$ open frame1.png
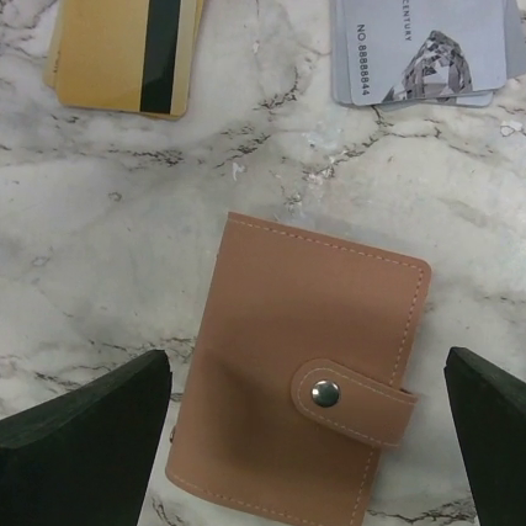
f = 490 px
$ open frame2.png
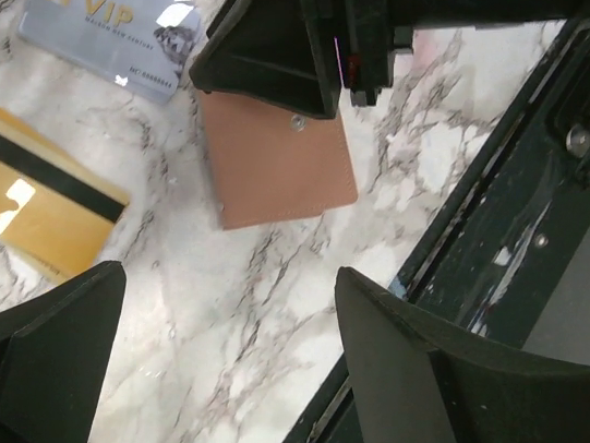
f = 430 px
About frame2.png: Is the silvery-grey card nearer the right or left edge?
left
